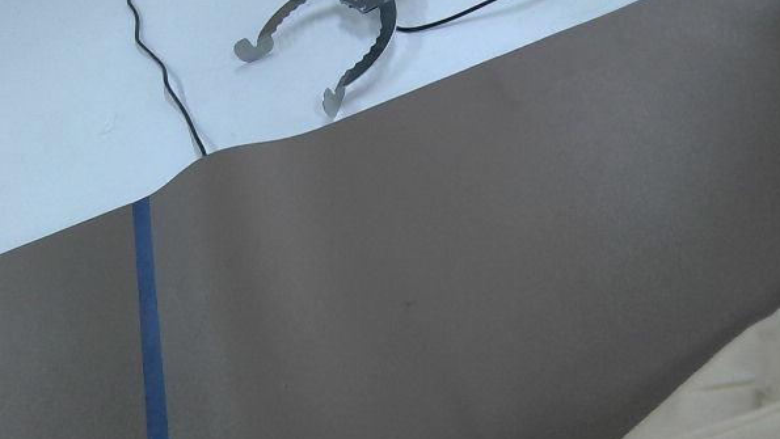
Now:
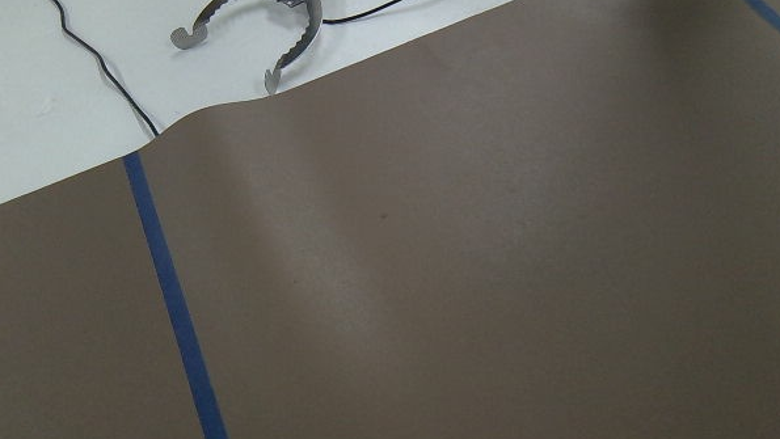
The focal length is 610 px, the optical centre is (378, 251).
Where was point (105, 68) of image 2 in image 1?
[167, 83]
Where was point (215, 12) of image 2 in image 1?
[283, 20]
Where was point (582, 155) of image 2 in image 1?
[689, 236]
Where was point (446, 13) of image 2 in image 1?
[544, 17]
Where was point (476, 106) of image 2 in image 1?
[547, 158]
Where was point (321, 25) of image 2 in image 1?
[395, 35]
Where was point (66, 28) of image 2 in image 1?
[138, 38]
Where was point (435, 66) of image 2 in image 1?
[501, 100]
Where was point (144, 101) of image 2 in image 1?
[202, 120]
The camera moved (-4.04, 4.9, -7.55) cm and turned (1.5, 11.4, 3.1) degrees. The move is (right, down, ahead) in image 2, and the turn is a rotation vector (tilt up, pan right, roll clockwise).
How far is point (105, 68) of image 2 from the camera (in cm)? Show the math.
Match in image 1: (167, 83)
Lens distortion: small
With the camera's turn undone = (167, 83) rotated by (-1.5, -11.4, -3.1) degrees = (12, 101)
Parallax in x = 12 - 105 = -93 px
Pixels from centre = 12 - 378 = -366 px
Depth = (focal length * move right - pixels from centre * move ahead) / parallax = (610 * (-4.04) - (-366) * (-7.55)) / (-93) = (-2464.4 - 2763.3) / (-93) = -5227.7 / (-93) = 56.2 cm
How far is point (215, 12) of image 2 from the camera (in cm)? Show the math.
Match in image 1: (283, 20)
Lens distortion: small
With the camera's turn undone = (283, 20) rotated by (-1.5, -11.4, -3.1) degrees = (142, 35)
Parallax in x = 142 - 215 = -73 px
Pixels from centre = 142 - 378 = -236 px
Depth = (focal length * move right - pixels from centre * move ahead) / parallax = (610 * (-4.04) - (-236) * (-7.55)) / (-73) = (-2464.4 - 1781.8) / (-73) = -4246.2 / (-73) = 58.2 cm
